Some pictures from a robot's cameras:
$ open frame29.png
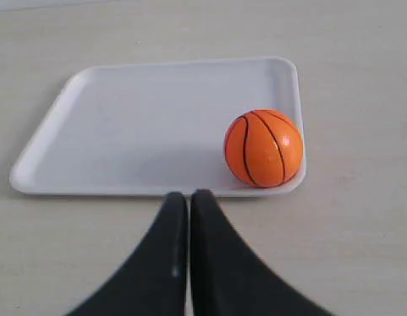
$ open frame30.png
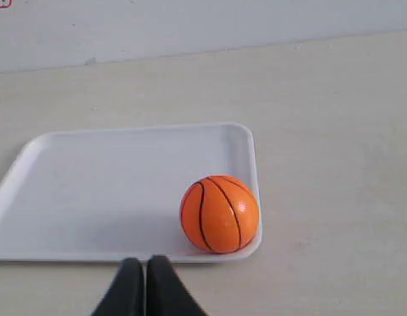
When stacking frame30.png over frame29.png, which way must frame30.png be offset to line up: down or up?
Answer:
up
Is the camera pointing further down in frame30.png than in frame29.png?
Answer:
no
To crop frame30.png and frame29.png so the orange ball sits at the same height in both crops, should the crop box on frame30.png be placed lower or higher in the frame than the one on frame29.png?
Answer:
lower
